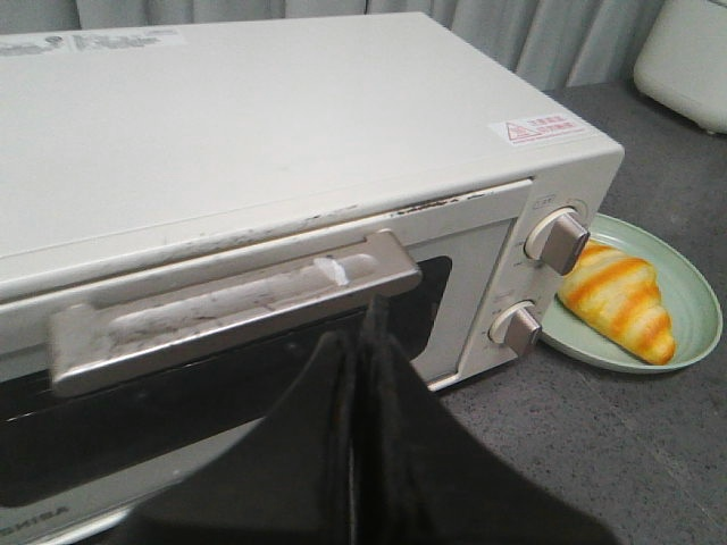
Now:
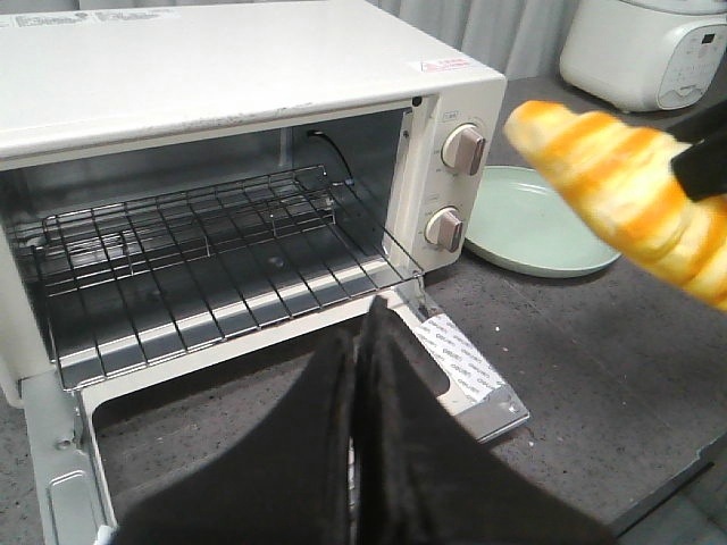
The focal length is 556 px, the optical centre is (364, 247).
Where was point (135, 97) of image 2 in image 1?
[99, 197]
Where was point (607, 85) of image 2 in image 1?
[692, 102]
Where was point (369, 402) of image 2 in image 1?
on the gripper
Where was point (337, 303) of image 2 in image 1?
hidden
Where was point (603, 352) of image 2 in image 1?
[708, 492]
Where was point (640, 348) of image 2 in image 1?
out of view
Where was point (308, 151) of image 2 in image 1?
hidden
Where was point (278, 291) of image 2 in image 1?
hidden
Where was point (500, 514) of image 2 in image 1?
on the gripper
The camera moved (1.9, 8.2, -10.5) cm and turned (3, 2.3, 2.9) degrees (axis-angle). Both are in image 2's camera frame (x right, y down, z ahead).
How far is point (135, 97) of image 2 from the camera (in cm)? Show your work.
Same point in image 1: (99, 197)
Lens distortion: small
Without the rotation = (99, 197) rotated by (-3, -2.3, -2.9) degrees = (70, 240)
Parallax in y = 240 - 97 = 143 px
Pixels from centre = 240 - 247 = -7 px
Depth = (focal length × move down - pixels from centre × move ahead) / parallax = (556 × 8.2 - (-7) × (-10.5)) / 143 = (4559.2 - 73.5) / 143 = 4485.7 / 143 = 31.4 cm
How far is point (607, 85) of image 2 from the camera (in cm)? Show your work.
Same point in image 1: (692, 102)
Lens distortion: small
Without the rotation = (692, 102) rotated by (-3, -2.3, -2.9) degrees = (652, 120)
Parallax in x = 652 - 607 = 45 px
Pixels from centre = 652 - 364 = 288 px
Depth = (focal length × move right - pixels from centre × move ahead) / parallax = (556 × 1.9 - 288 × (-10.5)) / 45 = (1056.4 - (-3024)) / 45 = 4080.4 / 45 = 90.7 cm
